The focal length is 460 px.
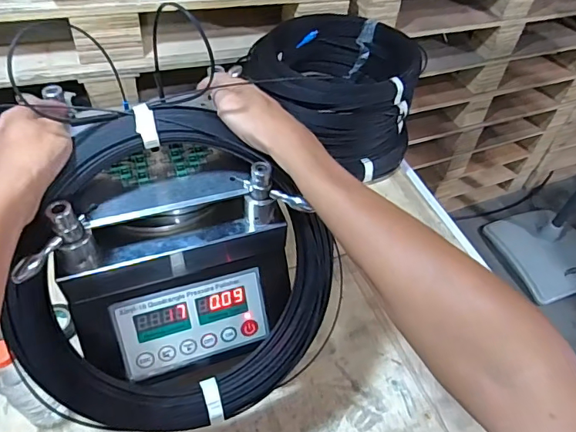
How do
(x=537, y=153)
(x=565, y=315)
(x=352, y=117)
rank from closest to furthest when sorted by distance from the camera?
(x=352, y=117), (x=565, y=315), (x=537, y=153)

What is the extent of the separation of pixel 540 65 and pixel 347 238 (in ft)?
4.755

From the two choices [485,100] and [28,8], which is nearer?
[28,8]

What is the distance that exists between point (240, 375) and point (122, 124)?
0.272m

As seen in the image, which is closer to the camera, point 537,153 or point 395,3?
point 395,3

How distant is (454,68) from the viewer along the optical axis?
1.245 m

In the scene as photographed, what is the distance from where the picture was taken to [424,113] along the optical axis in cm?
142.2

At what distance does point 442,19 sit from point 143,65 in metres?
0.731

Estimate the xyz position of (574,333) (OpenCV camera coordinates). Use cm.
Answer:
(103.0, 42.2, 161.7)

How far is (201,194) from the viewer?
452 millimetres

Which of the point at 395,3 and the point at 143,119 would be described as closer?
the point at 143,119

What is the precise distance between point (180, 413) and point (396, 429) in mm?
278

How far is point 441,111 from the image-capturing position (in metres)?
1.429

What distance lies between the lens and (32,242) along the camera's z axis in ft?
1.277

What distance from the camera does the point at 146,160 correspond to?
472 mm

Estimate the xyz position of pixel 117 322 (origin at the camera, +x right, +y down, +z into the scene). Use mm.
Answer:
(-168, 105, 468)

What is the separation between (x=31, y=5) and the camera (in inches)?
31.60

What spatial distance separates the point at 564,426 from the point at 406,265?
12.4 cm

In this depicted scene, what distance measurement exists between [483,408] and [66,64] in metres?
0.930

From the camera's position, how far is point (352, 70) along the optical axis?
0.937 meters

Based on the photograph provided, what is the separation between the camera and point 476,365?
274 mm

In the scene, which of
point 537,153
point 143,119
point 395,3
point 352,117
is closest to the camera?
point 143,119

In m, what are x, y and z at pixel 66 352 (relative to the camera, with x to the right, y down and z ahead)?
(-0.200, 0.123, 0.431)
